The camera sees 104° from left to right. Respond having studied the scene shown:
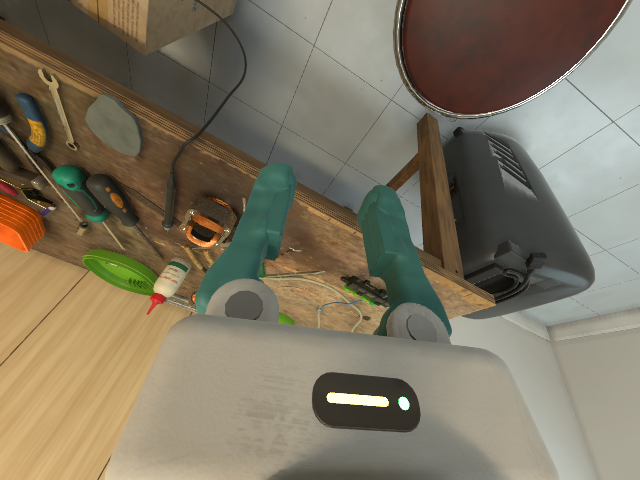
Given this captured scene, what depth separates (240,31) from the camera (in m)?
0.800

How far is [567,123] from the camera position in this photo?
80.1cm

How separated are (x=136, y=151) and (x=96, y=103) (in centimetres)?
5.9

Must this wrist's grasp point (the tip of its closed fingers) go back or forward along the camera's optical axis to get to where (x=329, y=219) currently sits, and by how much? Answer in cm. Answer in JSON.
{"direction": "forward", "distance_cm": 23.0}

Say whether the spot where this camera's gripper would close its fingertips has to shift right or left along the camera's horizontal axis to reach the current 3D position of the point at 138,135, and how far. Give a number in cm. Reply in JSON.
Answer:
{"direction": "left", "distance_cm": 22.1}

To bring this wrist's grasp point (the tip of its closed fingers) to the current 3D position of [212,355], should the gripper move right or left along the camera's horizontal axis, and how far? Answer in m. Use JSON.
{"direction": "left", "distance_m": 0.022}

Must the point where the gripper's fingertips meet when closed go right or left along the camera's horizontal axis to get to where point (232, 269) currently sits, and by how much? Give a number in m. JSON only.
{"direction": "left", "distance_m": 0.030}

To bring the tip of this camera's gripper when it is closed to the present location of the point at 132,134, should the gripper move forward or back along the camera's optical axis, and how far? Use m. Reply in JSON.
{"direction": "forward", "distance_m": 0.181}

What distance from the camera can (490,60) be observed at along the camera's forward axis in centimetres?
37.7

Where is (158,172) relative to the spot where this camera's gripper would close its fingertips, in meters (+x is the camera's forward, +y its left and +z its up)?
(0.231, 0.230, 0.073)

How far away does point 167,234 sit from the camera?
476mm

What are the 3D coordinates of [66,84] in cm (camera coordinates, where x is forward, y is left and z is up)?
(27.7, 27.8, 17.1)

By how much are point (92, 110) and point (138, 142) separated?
0.168ft

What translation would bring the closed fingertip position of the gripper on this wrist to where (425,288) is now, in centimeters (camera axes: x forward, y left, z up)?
(-3.5, -3.2, -3.8)

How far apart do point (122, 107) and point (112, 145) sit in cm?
6.8

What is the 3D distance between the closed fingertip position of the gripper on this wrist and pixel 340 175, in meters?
1.053

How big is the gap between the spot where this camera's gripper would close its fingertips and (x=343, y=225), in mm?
235

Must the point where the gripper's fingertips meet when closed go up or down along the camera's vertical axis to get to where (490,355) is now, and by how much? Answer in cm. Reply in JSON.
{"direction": "down", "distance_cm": 4.7}

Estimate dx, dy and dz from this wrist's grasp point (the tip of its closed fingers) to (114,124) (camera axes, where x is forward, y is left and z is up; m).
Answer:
(0.175, 0.245, 0.114)

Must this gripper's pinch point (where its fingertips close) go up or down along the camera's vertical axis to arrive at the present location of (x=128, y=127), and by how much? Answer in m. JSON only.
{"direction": "up", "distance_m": 0.110}
